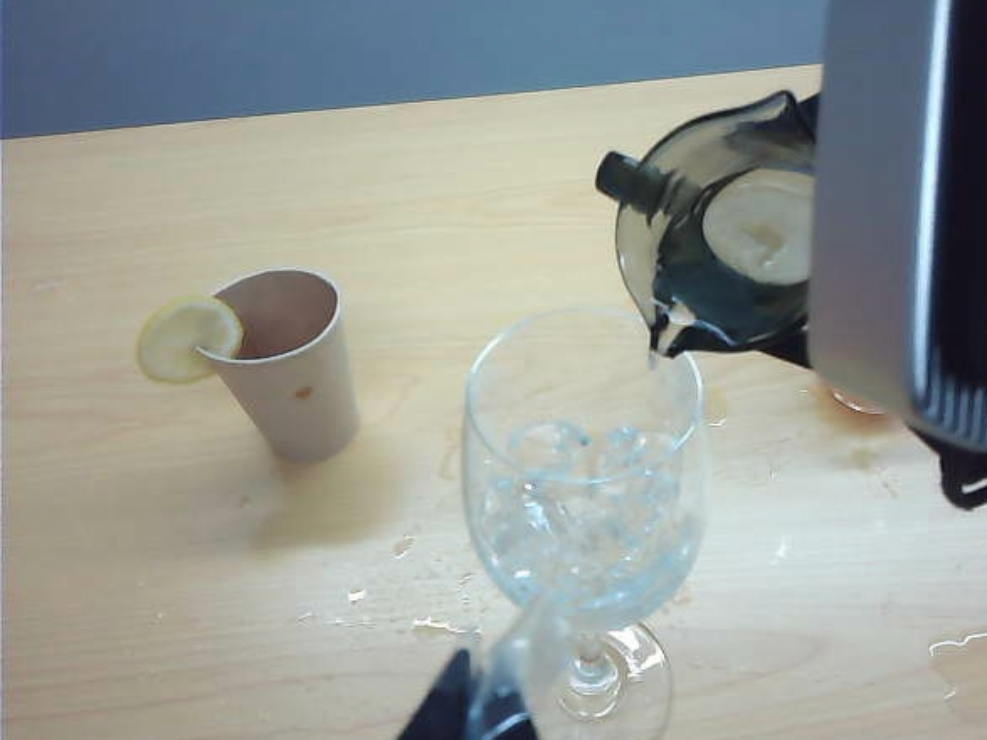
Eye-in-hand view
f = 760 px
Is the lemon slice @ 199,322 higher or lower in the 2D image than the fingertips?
higher
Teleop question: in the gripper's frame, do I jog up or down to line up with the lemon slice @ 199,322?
down
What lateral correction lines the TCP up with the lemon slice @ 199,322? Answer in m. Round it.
0.17 left
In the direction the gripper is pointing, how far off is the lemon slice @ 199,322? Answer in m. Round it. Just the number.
0.28
